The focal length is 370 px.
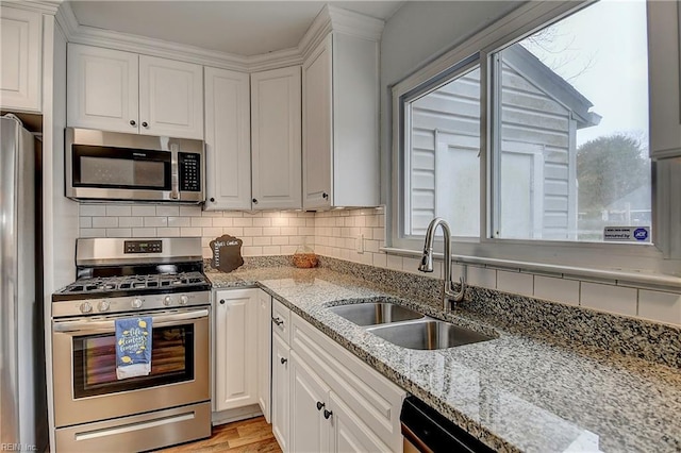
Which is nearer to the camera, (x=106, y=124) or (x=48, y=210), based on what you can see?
(x=48, y=210)

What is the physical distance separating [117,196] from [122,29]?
3.45 ft

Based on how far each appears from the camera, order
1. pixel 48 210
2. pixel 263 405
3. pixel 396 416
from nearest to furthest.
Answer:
pixel 396 416 < pixel 48 210 < pixel 263 405

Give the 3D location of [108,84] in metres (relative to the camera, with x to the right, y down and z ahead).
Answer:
(-1.48, -0.91, 2.34)

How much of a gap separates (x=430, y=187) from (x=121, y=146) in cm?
192

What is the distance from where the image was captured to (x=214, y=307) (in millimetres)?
2256

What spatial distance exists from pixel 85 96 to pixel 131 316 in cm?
140

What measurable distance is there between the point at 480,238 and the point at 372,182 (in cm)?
84

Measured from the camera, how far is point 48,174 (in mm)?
1877

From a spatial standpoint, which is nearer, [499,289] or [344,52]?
[499,289]

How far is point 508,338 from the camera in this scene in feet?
3.92

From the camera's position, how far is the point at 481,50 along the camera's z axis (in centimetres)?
157

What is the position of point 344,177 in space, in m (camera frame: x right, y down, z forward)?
(0.02, -0.29, 2.17)

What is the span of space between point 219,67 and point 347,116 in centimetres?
112

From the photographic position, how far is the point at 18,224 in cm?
172

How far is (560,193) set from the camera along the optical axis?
133cm

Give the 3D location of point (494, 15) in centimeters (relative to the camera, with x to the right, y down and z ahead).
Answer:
(62, -85, 147)

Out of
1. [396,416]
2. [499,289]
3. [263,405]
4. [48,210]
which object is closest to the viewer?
[396,416]

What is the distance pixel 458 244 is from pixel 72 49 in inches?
100

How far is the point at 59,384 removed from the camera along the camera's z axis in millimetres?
1901

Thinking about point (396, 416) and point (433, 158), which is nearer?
point (396, 416)

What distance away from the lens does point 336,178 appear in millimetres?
2160

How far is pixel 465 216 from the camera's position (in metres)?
1.79
